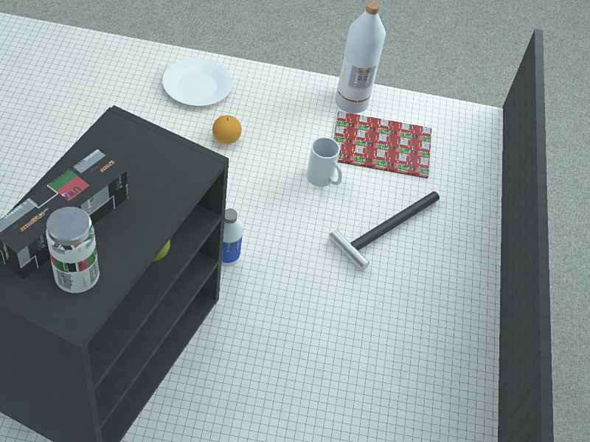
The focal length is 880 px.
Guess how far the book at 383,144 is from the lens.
7.1 feet

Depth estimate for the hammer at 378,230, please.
6.5 feet

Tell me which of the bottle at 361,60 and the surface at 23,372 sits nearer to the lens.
the surface at 23,372

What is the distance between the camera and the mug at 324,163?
6.6 feet

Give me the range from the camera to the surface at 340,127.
7.2 feet

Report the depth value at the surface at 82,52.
7.5 feet

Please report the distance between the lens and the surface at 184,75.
7.4 feet

